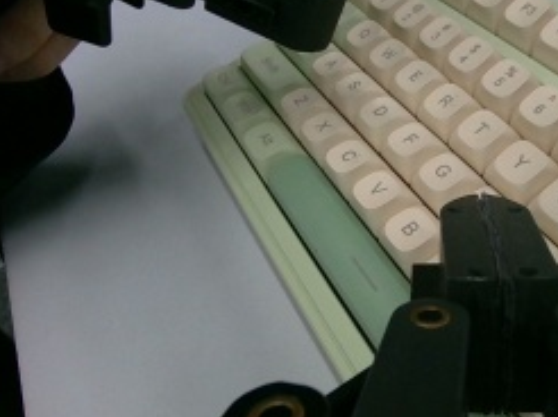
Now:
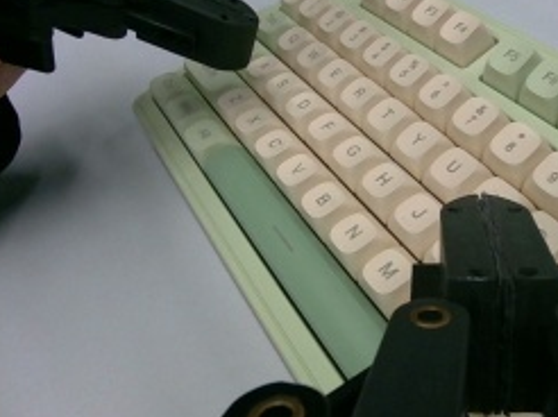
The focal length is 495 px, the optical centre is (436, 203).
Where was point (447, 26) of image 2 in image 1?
[550, 28]
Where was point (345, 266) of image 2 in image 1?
hidden
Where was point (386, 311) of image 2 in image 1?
hidden
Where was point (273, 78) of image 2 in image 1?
[343, 78]
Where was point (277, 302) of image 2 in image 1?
[358, 349]
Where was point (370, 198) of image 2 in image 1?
hidden
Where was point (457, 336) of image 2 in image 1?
on the gripper
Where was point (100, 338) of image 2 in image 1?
[146, 365]
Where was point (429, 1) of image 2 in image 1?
out of view
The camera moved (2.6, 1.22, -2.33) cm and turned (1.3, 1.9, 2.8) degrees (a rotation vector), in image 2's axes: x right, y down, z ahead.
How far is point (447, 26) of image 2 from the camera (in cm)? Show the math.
In image 1: (550, 28)
Lens distortion: small
With the camera's turn undone = (550, 28) rotated by (-1.3, -1.9, -2.8) degrees = (524, 37)
Shift in x = 524 - 447 = 77 px
Pixels from centre = 524 - 436 = 88 px
Depth = (focal length * move right - pixels from centre * move ahead) / shift = (495 * 2.6 - 88 * (-2.33)) / 77 = (1287 - (-205.04)) / 77 = 1492.04 / 77 = 19.4 cm
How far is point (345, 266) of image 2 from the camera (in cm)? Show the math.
In image 1: hidden, so can't triangulate
Estimated depth ≈ 15.2 cm
